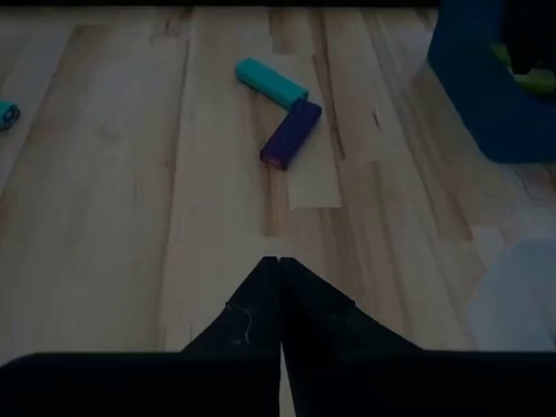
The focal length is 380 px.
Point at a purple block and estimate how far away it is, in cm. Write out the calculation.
Pixel: (289, 138)
Edges: (279, 126), (303, 142)
Size in the image = √((303 - 279)² + (142 - 126)²) = 29 px
True size ≈ 2.4 cm
Distance from the camera = focal length × true size / size in the image = 380 × 2.4 / 29 = 31.4 cm
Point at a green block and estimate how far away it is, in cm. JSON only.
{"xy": [257, 75], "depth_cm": 36.3}
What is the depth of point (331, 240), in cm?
27.7
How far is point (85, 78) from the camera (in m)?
0.380
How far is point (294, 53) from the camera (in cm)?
40.9
